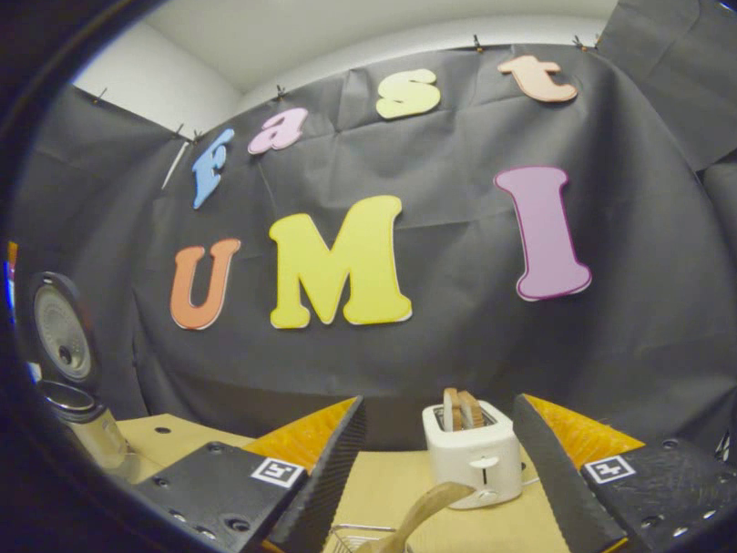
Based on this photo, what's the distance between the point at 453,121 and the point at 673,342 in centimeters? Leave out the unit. 80.6
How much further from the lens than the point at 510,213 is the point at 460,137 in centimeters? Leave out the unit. 12.1
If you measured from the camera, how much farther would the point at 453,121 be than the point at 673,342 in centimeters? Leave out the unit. 33.4
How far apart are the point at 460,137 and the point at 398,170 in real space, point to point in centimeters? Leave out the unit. 18.8
